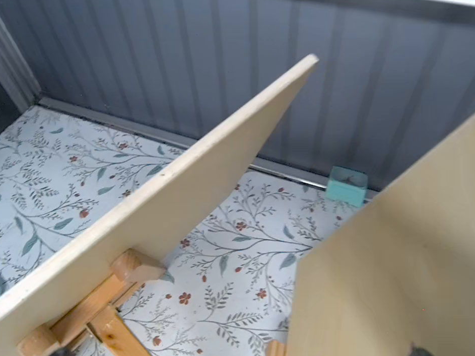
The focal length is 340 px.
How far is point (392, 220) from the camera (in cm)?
27.6
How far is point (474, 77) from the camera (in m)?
0.39
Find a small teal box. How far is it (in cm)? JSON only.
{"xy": [345, 183], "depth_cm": 54.3}
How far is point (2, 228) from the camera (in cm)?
55.7
